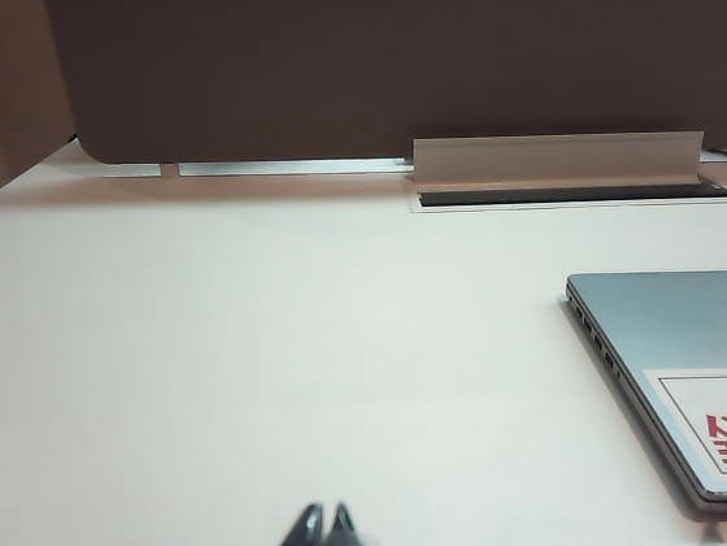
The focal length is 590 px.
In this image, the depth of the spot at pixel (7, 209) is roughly 716 mm.
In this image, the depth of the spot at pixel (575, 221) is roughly 630 mm.
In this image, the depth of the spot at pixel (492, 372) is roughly 392 mm.
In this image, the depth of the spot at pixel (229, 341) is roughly 441 mm.
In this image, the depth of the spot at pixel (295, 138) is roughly 777 mm.
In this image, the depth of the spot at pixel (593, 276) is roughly 468 mm.
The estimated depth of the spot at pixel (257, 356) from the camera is 421 mm.
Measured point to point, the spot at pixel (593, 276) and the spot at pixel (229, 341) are 290 mm apart.
